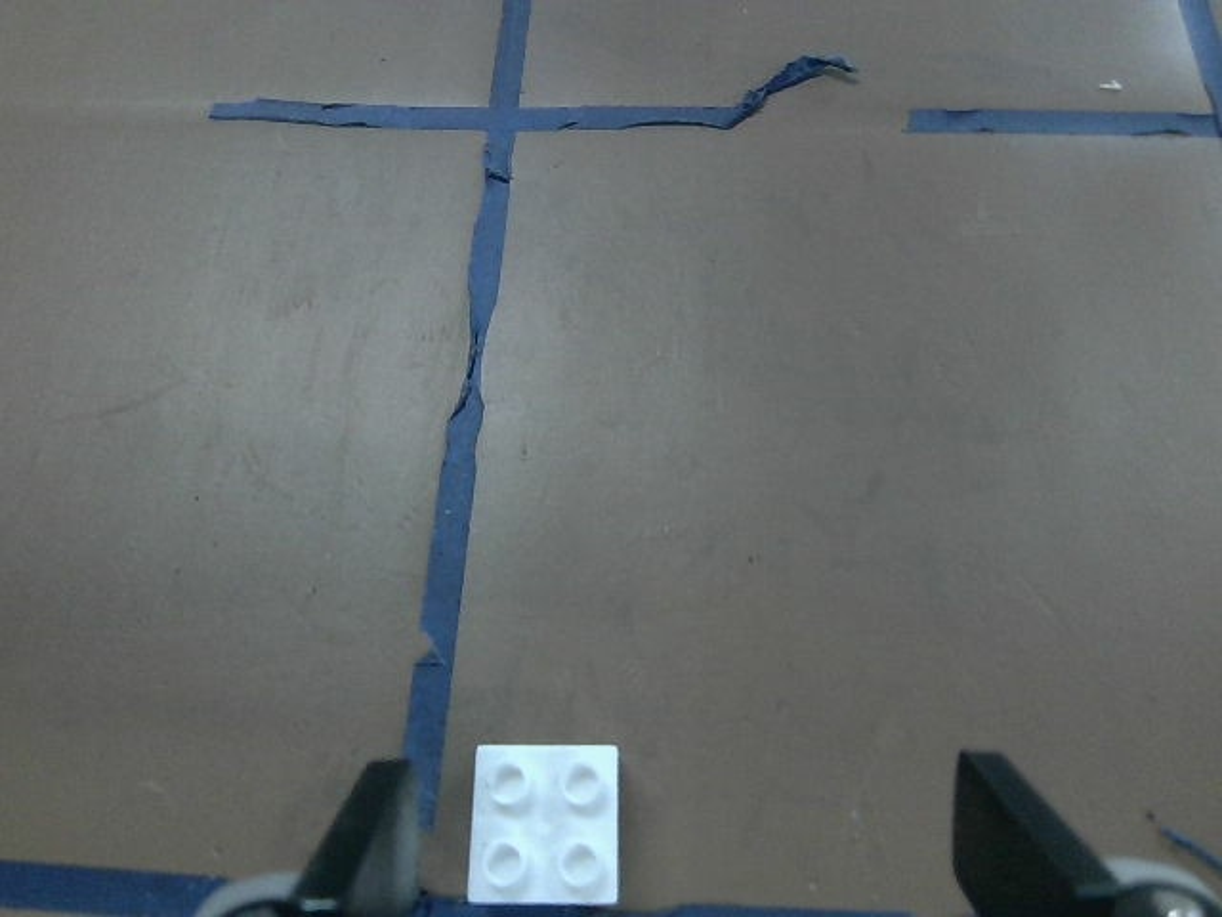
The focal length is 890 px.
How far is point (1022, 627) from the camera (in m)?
0.227
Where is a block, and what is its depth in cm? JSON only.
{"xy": [545, 812], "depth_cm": 19.4}
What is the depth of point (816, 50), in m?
0.309
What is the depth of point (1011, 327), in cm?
26.2
